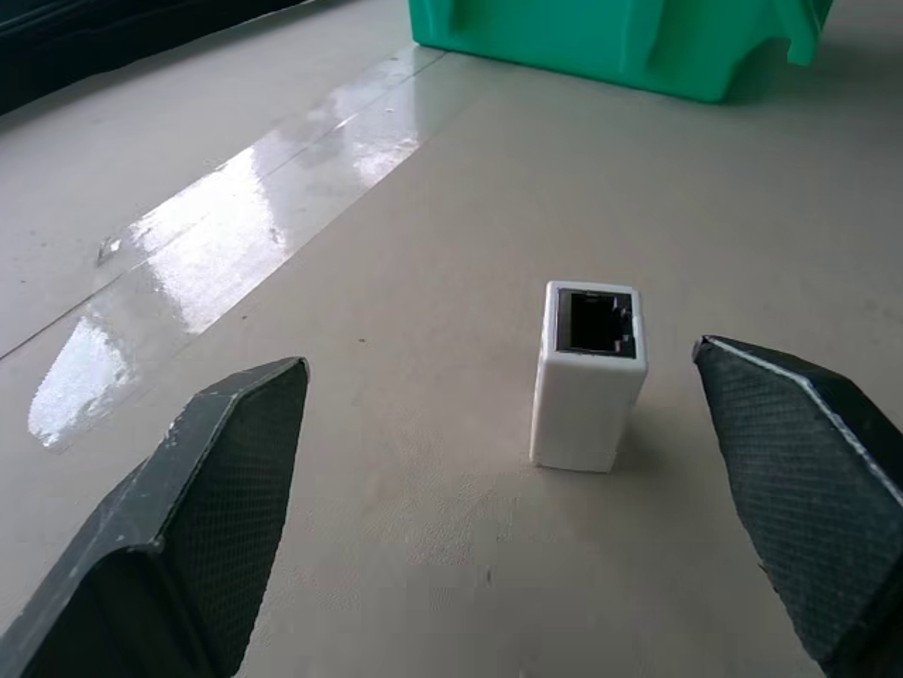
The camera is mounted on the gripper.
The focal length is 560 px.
Input: Could you tell me the width of the white coupler?
Output: 1.7 centimeters
